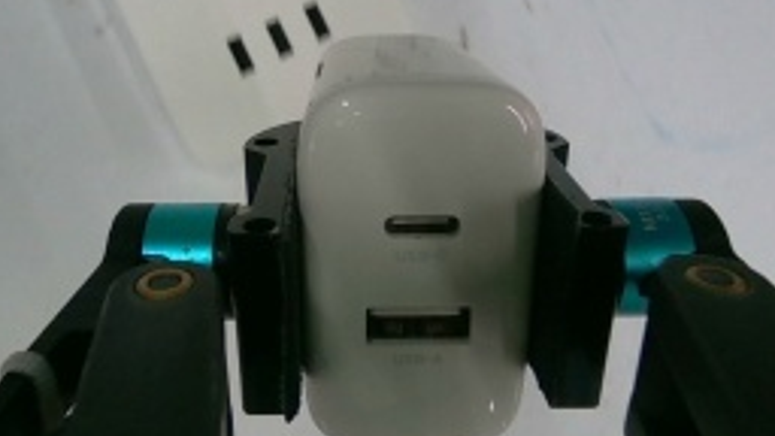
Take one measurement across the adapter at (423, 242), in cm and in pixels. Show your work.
Real size ≈ 3.2 cm
Opposite edges: (304, 242), (534, 242)
Size in pixels = 534 − 304 = 230 px
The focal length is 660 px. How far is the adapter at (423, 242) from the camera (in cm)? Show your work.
Depth = focal length × real size ÷ size in pixels = 660 × 3.2 ÷ 230 = 9.2 cm
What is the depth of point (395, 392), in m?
0.097
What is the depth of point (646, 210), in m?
0.090
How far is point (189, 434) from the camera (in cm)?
5.4
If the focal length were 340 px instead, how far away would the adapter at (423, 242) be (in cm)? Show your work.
Depth = focal length × real size ÷ size in pixels = 340 × 3.2 ÷ 230 = 4.7 cm
